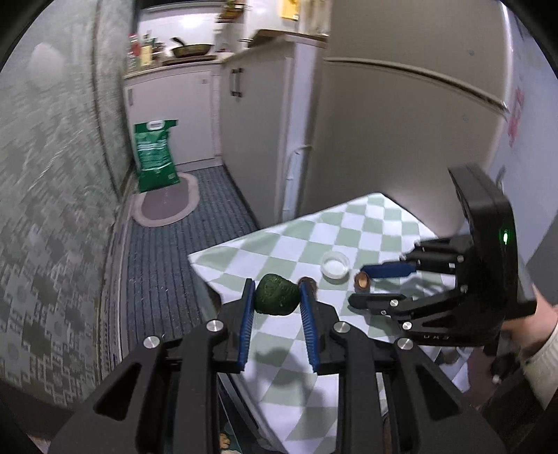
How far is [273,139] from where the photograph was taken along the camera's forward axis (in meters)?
0.567

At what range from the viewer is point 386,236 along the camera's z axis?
0.842ft

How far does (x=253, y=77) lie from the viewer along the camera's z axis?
0.594 metres

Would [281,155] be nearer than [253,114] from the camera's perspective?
Yes

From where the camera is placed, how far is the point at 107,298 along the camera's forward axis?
1.582ft

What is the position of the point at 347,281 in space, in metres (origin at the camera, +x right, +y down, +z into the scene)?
(0.073, 0.052, 0.210)

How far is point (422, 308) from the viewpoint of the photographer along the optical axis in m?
0.126

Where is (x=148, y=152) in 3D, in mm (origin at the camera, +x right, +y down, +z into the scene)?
(-745, -458, 1018)

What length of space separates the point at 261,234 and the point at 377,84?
1.059 ft

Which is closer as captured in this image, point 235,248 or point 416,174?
point 235,248

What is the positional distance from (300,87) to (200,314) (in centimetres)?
71.0

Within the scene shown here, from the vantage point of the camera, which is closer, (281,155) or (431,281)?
(431,281)

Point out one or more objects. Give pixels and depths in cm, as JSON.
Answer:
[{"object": "green peel", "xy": [277, 294], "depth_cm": 11.0}]

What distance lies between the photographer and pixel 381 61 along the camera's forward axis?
24.5cm

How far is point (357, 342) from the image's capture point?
0.069 metres

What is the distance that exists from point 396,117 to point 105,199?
93.3 centimetres

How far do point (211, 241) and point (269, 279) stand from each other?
78.9cm

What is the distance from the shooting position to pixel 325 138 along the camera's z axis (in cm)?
46.2
